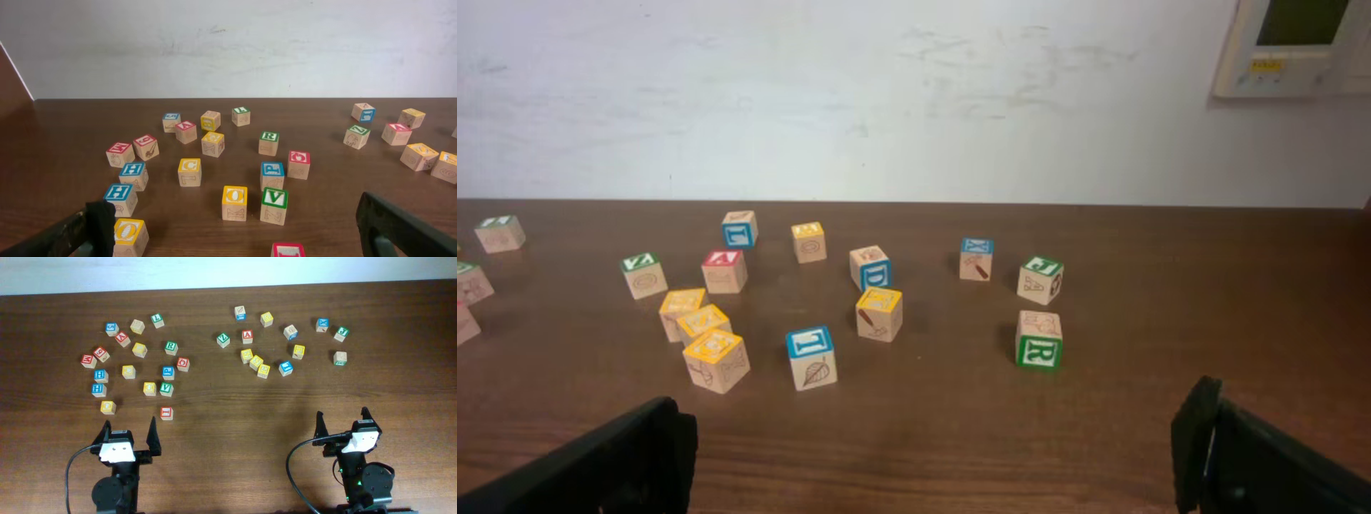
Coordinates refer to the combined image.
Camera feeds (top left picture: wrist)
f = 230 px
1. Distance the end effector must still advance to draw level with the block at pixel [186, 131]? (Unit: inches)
The block at pixel [186, 131] is 12.4 inches ahead.
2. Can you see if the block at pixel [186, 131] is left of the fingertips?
yes
